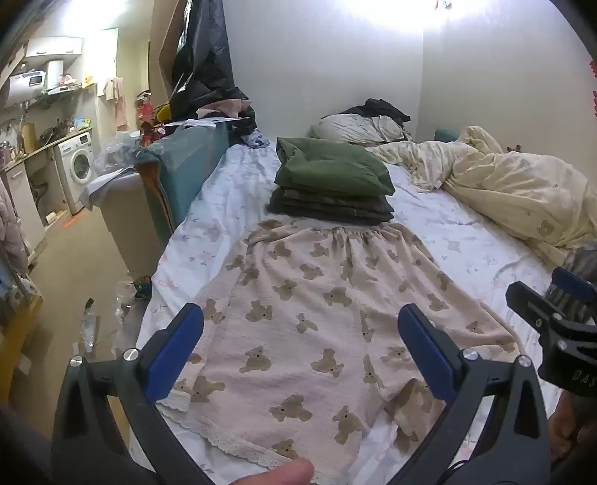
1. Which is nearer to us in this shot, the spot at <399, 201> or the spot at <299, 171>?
the spot at <299, 171>
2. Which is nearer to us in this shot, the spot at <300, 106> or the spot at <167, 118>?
the spot at <167, 118>
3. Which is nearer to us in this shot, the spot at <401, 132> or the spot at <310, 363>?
the spot at <310, 363>
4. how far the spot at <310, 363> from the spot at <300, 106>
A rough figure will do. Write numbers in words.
one thousand five hundred seventy-nine millimetres
